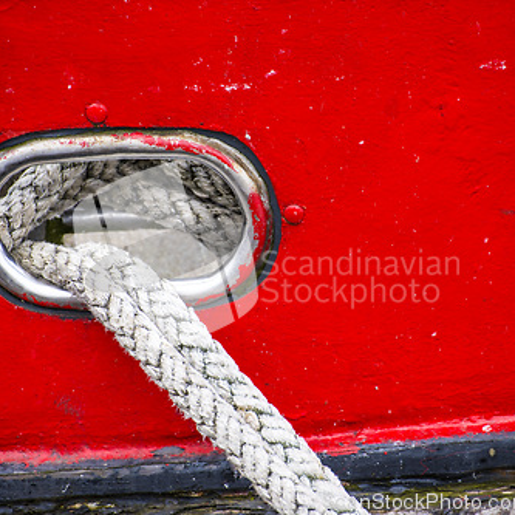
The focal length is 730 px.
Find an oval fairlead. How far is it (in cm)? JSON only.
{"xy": [132, 209], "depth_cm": 66.0}
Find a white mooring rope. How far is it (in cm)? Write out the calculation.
Position in the image: (169, 331)
Edge pixels: (30, 167), (324, 511)
Span in the image = sqrt((324 - 30)^2 + (511 - 167)^2) = 453 px
Physical span ≈ 34.7 cm
Distance = focal length * physical span / span in the image = 730 * 34.7 / 453 = 55.9 cm
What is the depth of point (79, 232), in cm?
67.9
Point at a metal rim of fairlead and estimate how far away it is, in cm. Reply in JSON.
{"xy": [101, 150], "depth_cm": 56.9}
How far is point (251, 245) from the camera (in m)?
0.602
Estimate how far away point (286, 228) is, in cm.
60.6
